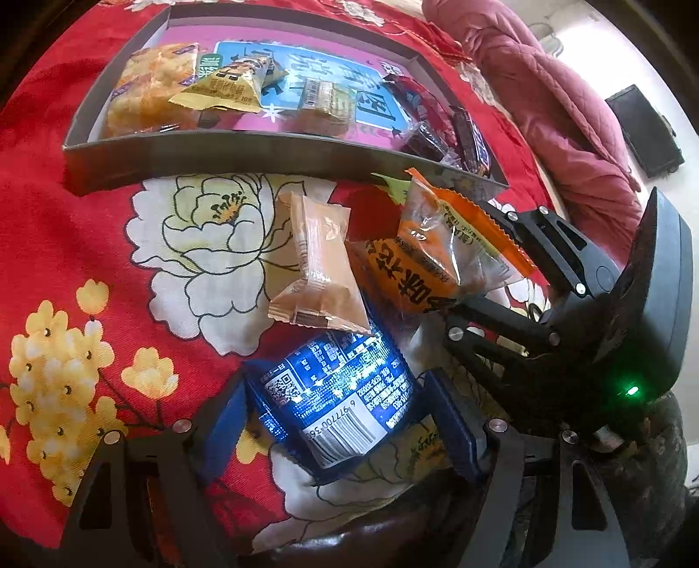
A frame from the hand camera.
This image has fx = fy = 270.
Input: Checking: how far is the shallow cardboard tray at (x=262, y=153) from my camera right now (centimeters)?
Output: 10.5 cm
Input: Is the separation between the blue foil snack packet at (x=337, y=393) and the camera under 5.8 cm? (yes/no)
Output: no
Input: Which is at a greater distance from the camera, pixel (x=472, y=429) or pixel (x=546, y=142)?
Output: pixel (x=546, y=142)
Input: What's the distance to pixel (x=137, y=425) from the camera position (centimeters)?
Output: 7.3 cm
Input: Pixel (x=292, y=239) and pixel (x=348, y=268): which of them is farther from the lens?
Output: pixel (x=292, y=239)
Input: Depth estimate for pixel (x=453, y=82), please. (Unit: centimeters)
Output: 29.1 cm
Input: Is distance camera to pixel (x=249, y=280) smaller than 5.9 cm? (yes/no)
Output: no
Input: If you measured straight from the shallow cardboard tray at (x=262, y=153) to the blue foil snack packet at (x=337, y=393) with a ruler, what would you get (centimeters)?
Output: 10.6 cm
